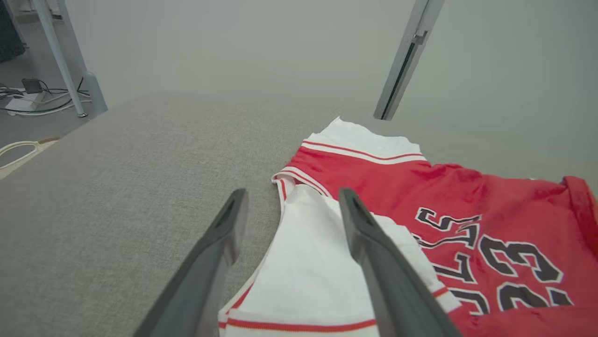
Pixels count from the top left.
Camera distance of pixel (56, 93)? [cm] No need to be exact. 107 cm
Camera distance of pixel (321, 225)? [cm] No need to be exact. 19 cm
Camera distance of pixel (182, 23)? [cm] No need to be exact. 65 cm
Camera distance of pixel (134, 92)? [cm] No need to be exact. 78 cm
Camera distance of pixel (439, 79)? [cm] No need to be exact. 69 cm
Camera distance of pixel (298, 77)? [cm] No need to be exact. 73 cm
